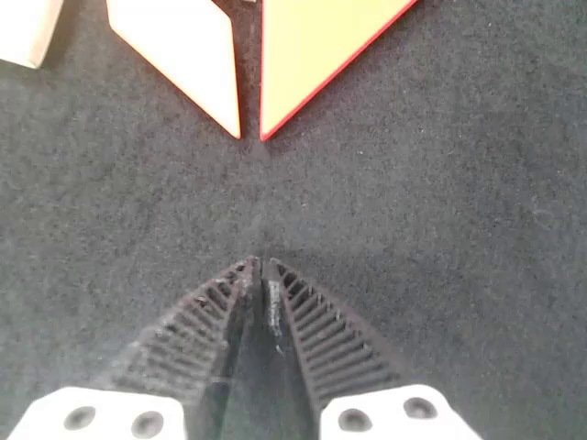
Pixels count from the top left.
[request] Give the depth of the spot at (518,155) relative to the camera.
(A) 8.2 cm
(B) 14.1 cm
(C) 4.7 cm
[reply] (B)
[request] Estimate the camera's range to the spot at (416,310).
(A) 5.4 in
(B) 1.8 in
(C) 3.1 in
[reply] (A)
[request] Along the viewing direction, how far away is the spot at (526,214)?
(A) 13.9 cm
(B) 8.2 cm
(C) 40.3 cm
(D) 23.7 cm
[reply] (A)
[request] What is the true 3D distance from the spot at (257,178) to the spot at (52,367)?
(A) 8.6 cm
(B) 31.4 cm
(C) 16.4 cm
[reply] (A)
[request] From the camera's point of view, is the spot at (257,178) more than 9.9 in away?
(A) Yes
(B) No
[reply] (B)
